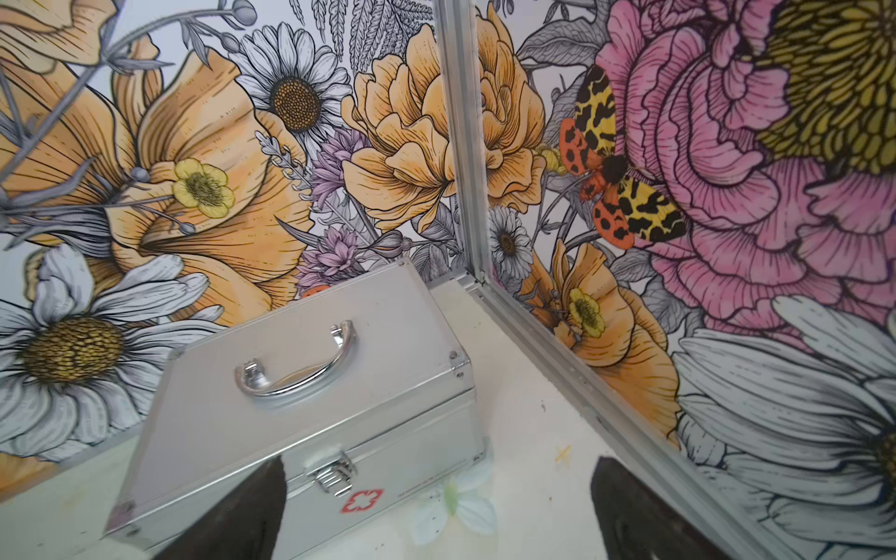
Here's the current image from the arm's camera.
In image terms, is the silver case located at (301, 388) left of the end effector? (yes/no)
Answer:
yes
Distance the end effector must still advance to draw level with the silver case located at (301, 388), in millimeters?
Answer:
roughly 120 millimeters
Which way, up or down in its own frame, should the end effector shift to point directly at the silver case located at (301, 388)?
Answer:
down
